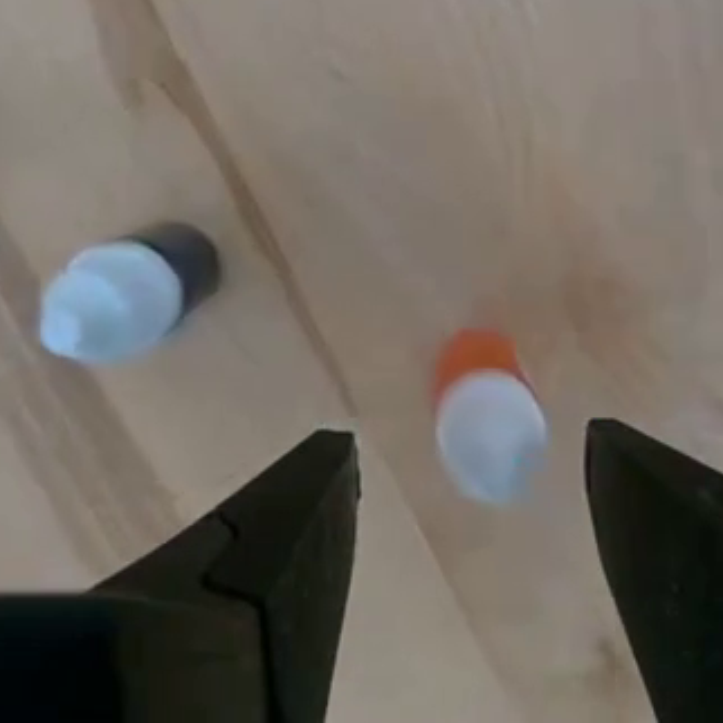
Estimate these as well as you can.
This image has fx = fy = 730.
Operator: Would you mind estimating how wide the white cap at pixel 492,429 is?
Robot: 1.7 cm
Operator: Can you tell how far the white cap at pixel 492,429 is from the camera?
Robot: 11.1 cm
